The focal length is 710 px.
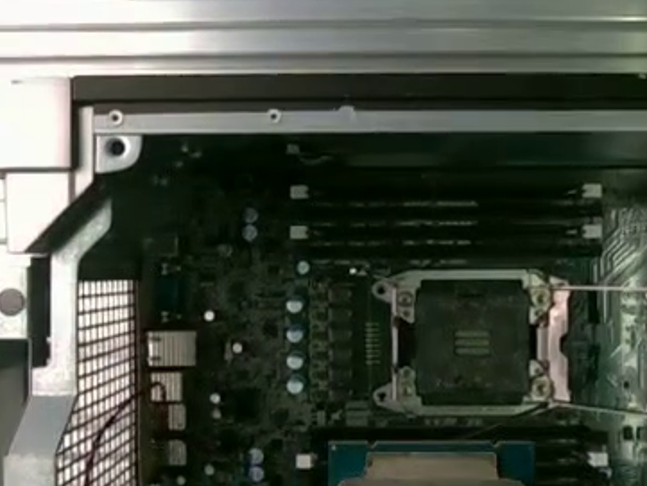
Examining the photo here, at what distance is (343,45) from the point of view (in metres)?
0.402

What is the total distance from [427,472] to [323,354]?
221mm

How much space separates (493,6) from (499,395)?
0.216m

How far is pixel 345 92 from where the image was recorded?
8.83 inches

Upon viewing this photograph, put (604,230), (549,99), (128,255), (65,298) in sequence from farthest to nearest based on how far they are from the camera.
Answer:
(604,230), (128,255), (65,298), (549,99)

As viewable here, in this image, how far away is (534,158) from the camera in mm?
344

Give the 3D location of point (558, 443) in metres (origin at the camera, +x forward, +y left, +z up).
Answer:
(0.358, -0.122, -0.105)

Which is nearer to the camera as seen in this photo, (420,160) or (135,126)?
(135,126)

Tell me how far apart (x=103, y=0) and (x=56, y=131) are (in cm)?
21.1

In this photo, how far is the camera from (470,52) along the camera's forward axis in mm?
396

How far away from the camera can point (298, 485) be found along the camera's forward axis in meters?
0.371

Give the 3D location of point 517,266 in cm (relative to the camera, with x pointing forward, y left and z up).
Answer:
(36.5, -10.2, -1.2)

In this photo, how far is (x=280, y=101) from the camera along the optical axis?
226 mm

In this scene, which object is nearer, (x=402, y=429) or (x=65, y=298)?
(x=65, y=298)

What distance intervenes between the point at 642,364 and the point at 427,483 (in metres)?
0.251

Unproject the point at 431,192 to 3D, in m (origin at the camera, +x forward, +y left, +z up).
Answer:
(0.369, -0.057, 0.026)

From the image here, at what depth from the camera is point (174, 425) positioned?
0.363 m

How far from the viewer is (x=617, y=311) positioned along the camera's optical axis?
1.182 ft

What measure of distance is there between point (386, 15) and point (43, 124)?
22.8cm

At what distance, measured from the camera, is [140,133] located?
9.12 inches

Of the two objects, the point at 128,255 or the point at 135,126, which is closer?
the point at 135,126

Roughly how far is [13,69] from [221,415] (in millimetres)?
226

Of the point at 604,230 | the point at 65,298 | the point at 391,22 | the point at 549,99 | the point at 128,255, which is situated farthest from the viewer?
the point at 391,22
